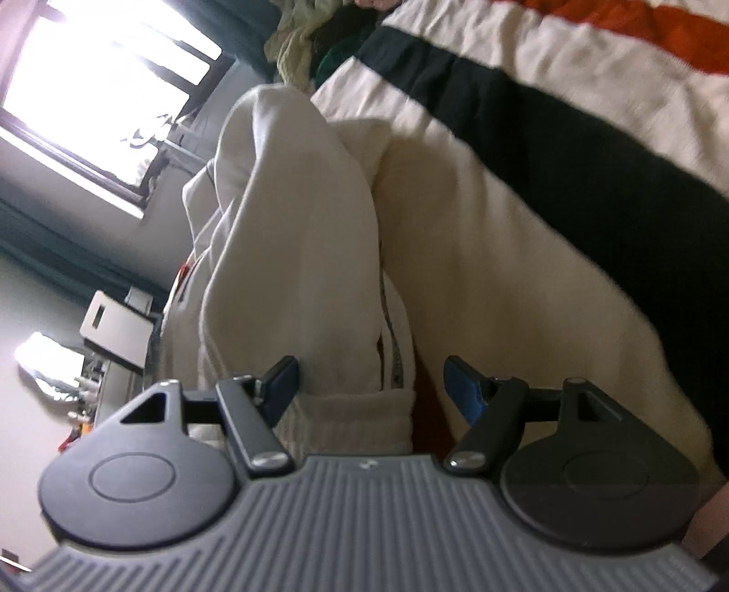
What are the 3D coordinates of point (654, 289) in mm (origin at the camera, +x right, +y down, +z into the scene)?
(130, 2, 115)

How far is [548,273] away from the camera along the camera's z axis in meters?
0.164

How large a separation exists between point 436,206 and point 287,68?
1178 millimetres

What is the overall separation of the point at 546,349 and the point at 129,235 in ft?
7.192

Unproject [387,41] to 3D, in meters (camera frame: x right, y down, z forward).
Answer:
(0.028, -0.399, 0.453)

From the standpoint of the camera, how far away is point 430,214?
0.830 ft

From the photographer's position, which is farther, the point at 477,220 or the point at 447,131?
the point at 447,131

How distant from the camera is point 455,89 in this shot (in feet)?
0.984

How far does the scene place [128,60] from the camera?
1172mm

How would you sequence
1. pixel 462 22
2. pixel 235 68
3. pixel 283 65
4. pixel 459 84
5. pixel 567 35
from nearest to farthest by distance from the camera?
pixel 567 35 → pixel 459 84 → pixel 462 22 → pixel 283 65 → pixel 235 68

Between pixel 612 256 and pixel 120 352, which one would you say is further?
pixel 120 352

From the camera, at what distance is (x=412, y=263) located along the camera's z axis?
24.7 centimetres

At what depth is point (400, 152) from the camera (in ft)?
1.040

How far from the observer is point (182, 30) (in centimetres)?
117.9

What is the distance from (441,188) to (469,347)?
0.130m

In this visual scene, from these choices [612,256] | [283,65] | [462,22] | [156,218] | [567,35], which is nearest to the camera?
[612,256]

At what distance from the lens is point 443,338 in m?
0.204

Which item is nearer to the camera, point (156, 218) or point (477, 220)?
point (477, 220)

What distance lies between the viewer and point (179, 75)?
1351 mm

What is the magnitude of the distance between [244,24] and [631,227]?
1.687 metres

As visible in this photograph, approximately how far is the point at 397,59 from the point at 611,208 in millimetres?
400

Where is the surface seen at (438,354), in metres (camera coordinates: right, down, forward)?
(0.042, 0.043, 0.202)

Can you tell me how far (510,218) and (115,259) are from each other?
2264 millimetres
